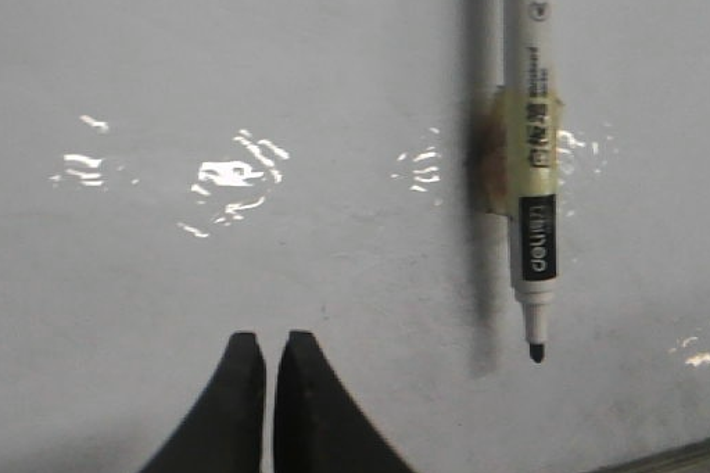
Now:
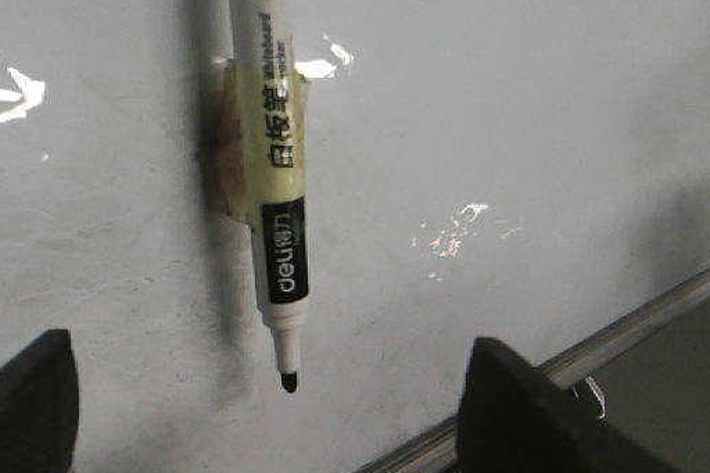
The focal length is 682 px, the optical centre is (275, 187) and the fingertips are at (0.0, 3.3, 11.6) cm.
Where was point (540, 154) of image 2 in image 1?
out of view
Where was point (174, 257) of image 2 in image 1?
[443, 242]
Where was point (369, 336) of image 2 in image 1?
[610, 343]
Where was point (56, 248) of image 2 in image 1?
[362, 222]
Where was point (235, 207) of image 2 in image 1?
[495, 203]
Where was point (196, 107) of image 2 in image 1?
[467, 125]
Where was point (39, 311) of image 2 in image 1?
[348, 266]
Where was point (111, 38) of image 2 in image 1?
[410, 70]
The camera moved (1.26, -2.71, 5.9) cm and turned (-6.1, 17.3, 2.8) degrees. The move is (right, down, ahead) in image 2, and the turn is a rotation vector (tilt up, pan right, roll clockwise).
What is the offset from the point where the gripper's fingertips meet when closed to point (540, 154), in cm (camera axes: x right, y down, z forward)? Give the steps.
Same point in image 1: out of view, so can't triangulate
Depth by eye ≈ 29.4 cm
Right of the camera = (x - centre x) × depth / focal length = (540 - 275) × 29.4 / 682 = 11.4 cm
Down from the camera = (y - centre y) × depth / focal length = (154 - 187) × 29.4 / 682 = -1.4 cm
From the fingertips = (right, down, depth) - fingertips = (11.4, -1.4, 29.4) - (0.0, 3.3, 11.6) = (11.4, -4.7, 17.8) cm
Would closing now pinch that exact spot? no
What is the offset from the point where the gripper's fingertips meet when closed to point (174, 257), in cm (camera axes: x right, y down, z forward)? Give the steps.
Same point in image 1: (443, 242)
Lens distortion: small
Corrected for the turn = (443, 242) rotated by (6.1, -17.3, -2.8) degrees = (234, 165)
Shift in y = 165 - 257 = -92 px
Pixels from centre = 165 - 187 = -22 px
Depth = (focal length × move down - pixels from centre × move ahead) / shift = (682 × (-2.71) - (-22) × 5.9) / (-92) = (-1848.22 - (-129.8)) / (-92) = -1718.42 / (-92) = 18.7 cm
Right of the camera = (x - centre x) × depth / focal length = (174 - 275) × 18.7 / 682 = -2.8 cm
Down from the camera = (y - centre y) × depth / focal length = (257 - 187) × 18.7 / 682 = 1.9 cm
From the fingertips = (right, down, depth) - fingertips = (-2.8, 1.9, 18.7) - (0.0, 3.3, 11.6) = (-2.8, -1.4, 7.1) cm
Would closing now pinch that exact spot? no
